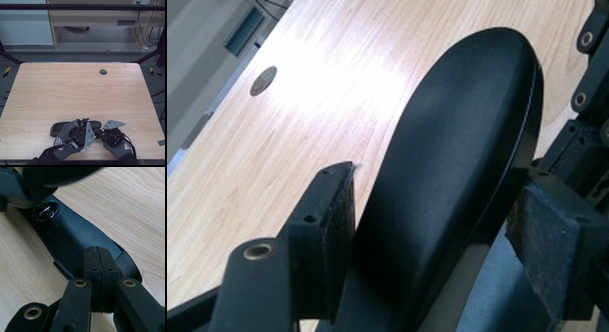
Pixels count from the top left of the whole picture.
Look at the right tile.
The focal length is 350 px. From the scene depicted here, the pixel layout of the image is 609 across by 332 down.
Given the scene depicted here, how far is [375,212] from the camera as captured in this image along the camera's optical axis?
9.4 cm

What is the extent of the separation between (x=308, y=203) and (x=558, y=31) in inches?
8.57

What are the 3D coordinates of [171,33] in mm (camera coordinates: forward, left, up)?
(1251, 771, 468)

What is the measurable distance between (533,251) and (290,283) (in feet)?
0.191

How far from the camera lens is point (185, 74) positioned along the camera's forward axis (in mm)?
1318

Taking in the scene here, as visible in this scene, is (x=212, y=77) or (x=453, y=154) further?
(x=212, y=77)

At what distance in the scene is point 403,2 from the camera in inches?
14.04

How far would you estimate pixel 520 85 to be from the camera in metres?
0.076

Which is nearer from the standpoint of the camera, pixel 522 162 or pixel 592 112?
pixel 522 162

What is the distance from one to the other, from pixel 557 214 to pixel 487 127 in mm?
24

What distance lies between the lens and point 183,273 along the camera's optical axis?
0.339m

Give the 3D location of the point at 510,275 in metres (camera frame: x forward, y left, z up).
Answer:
(0.156, -0.056, -0.050)

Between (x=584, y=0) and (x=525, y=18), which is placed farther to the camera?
(x=525, y=18)

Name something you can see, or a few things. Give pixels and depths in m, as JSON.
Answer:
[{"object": "case", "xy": [458, 130], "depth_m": 0.083}]

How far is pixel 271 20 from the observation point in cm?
149.3

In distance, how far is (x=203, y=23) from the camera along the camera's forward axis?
1.313 meters

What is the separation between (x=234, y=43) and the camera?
1.418 meters

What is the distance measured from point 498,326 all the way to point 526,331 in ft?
0.039
